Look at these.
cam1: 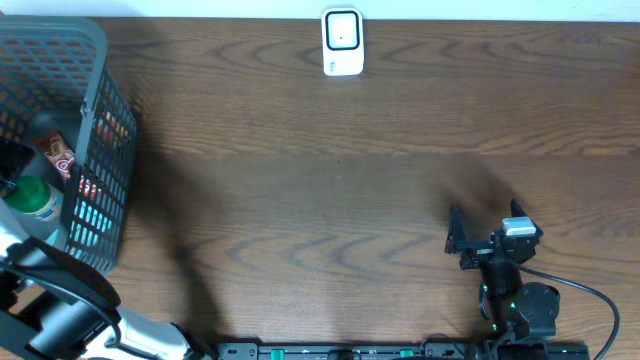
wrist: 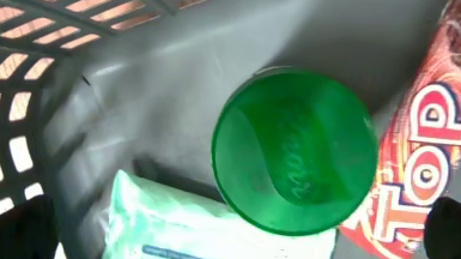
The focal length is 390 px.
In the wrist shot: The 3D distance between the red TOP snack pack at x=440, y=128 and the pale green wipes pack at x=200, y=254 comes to 5.9 in.
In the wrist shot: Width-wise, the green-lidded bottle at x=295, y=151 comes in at 2.5 in.
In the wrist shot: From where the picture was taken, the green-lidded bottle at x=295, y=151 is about 5.9 in away.
